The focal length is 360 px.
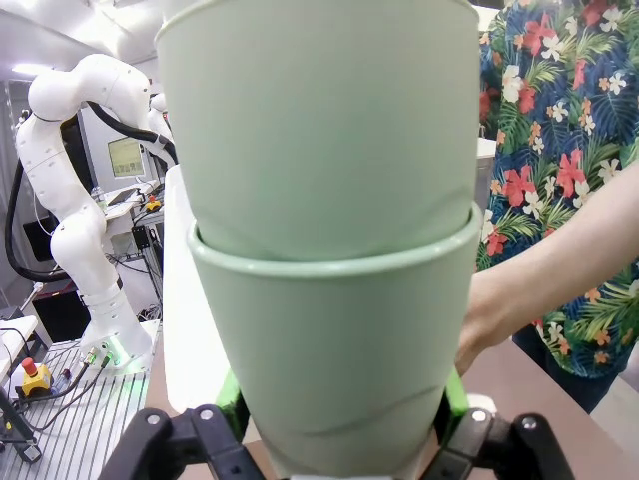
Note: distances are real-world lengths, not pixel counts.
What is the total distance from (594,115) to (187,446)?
1.711 ft

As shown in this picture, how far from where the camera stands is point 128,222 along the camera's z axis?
221.7cm

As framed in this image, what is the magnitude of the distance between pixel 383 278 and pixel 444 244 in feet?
0.049

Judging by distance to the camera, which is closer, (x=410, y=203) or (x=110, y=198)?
(x=410, y=203)

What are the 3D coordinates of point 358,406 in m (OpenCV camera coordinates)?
(0.009, 0.037, 0.081)

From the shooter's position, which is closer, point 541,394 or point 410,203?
point 410,203

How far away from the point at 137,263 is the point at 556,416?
2.549 metres

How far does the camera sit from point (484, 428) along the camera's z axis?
87 millimetres

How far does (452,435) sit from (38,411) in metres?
0.999

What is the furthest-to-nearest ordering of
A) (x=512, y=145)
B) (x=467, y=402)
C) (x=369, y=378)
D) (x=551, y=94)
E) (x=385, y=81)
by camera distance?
(x=512, y=145)
(x=551, y=94)
(x=467, y=402)
(x=369, y=378)
(x=385, y=81)

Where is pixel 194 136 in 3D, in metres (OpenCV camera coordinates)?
(-0.024, -0.022, 0.064)

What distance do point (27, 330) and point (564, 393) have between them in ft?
4.281

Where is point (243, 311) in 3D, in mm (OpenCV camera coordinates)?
(-16, 13, 74)

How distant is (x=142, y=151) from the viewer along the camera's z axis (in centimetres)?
267.0

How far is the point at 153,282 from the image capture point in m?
2.313

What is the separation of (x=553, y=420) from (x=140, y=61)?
654.0 cm

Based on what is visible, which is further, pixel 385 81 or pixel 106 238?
pixel 106 238

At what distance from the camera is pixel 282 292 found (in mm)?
67

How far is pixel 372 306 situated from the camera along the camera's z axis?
67 millimetres

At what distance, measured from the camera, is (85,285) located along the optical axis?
72.0cm

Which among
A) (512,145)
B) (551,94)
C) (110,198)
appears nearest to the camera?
(551,94)

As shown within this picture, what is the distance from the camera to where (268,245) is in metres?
0.066

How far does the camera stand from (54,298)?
177.8 centimetres
